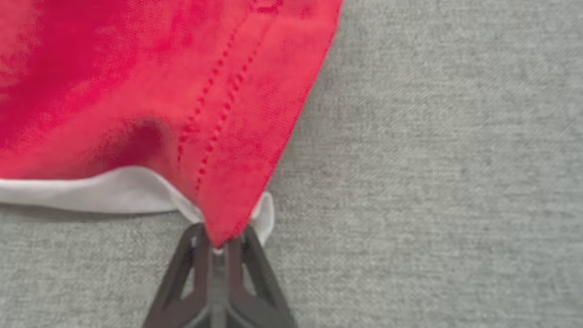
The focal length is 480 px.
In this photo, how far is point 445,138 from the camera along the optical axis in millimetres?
125

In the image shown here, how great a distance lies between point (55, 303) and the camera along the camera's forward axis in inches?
3.86

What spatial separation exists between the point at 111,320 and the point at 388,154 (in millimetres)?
75

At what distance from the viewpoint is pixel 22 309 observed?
9.7cm

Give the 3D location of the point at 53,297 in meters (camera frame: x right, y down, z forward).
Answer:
(-0.053, 0.030, 0.099)

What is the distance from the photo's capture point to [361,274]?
0.104 m

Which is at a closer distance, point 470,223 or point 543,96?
point 470,223

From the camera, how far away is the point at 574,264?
0.351ft

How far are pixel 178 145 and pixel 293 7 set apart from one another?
39 millimetres

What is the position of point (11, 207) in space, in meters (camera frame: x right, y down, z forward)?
(-0.070, 0.011, 0.111)

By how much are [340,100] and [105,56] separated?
61 mm

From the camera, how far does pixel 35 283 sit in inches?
3.94

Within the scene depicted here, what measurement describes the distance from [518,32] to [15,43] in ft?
0.430

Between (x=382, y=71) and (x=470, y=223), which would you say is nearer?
(x=470, y=223)

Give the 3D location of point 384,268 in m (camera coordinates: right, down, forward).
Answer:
(0.019, 0.022, 0.105)

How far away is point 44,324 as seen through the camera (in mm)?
95

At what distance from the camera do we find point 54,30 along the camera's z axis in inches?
3.94

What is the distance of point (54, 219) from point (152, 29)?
0.051 metres

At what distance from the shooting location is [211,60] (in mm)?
100

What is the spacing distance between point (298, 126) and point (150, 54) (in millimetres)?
42

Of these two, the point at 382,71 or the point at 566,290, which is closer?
the point at 566,290
